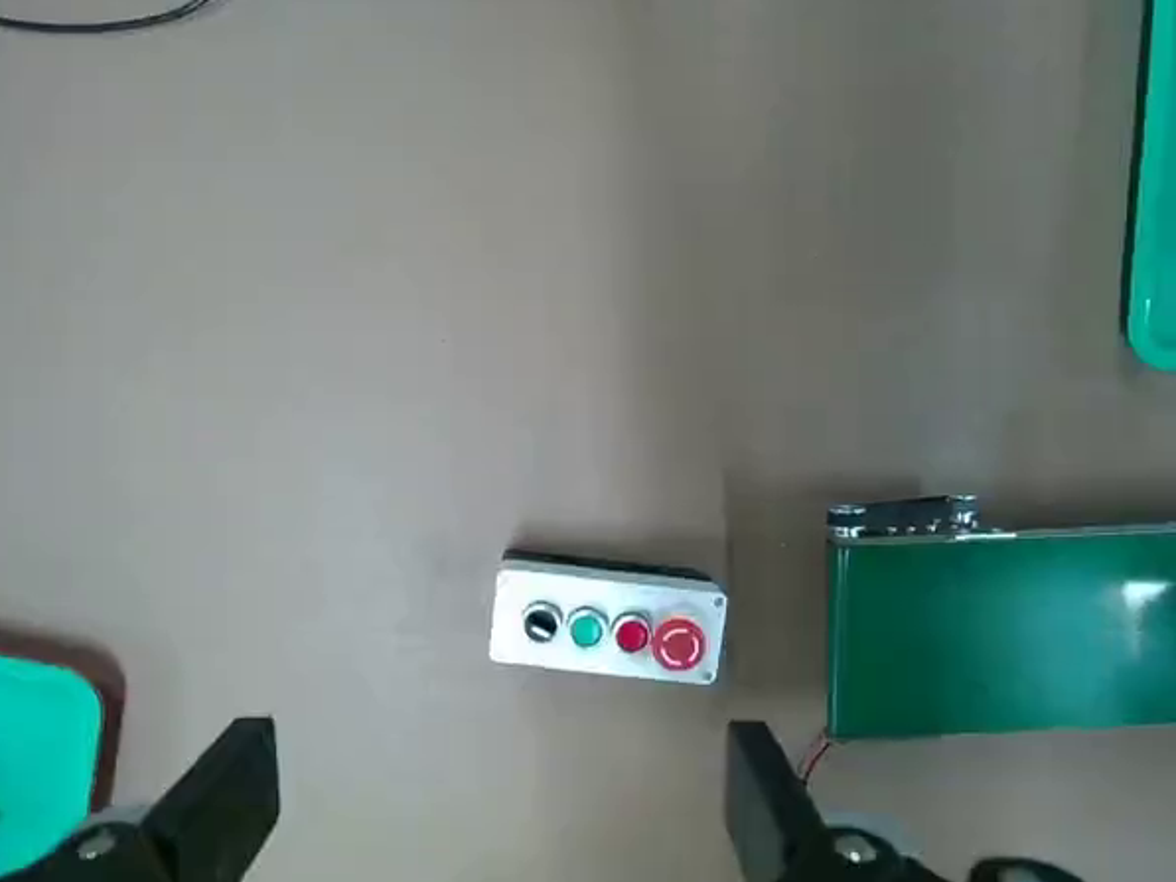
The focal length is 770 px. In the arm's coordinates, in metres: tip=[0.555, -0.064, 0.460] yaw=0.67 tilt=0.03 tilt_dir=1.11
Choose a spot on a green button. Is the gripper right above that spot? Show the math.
Green button: pixel (587, 626)
Spot straight below the gripper: (530, 482)
Offset right in the image ≈ 0.040 m
Offset up in the image ≈ -0.096 m
Image right, in the arm's axes = (cos(yaw), sin(yaw)) = (cos(0.67), sin(0.67)) = (0.784, 0.621)
Image up, in the arm's axes = (-sin(yaw), cos(yaw)) = (-0.621, 0.784)
Move = offset right · image right + offset up · image up = 0.040 · (0.784, 0.621) + (-0.096) · (-0.621, 0.784) = (0.091, -0.050) m
New position = tip + move = (0.555, -0.064) + (0.091, -0.050) = (0.646, -0.114) m
Distance to move = √(0.091² + (-0.050)²) = 0.104 m
Lined up (within 0.02 m)? 0.104 ≥ 0.02, so no
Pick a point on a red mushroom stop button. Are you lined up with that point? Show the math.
Red mushroom stop button: pixel (677, 646)
Spot straight below the gripper: (530, 482)
Offset right in the image ≈ 0.104 m
Offset up in the image ≈ -0.109 m
Image right, in the arm's axes = (cos(yaw), sin(yaw)) = (cos(0.67), sin(0.67)) = (0.784, 0.621)
Image up, in the arm's axes = (-sin(yaw), cos(yaw)) = (-0.621, 0.784)
Move = offset right · image right + offset up · image up = 0.104 · (0.784, 0.621) + (-0.109) · (-0.621, 0.784) = (0.149, -0.021) m
New position = tip + move = (0.555, -0.064) + (0.149, -0.021) = (0.704, -0.085) m
Distance to move = √(0.149² + (-0.021)²) = 0.150 m
Lined up (within 0.02 m)? 0.150 ≥ 0.02, so no
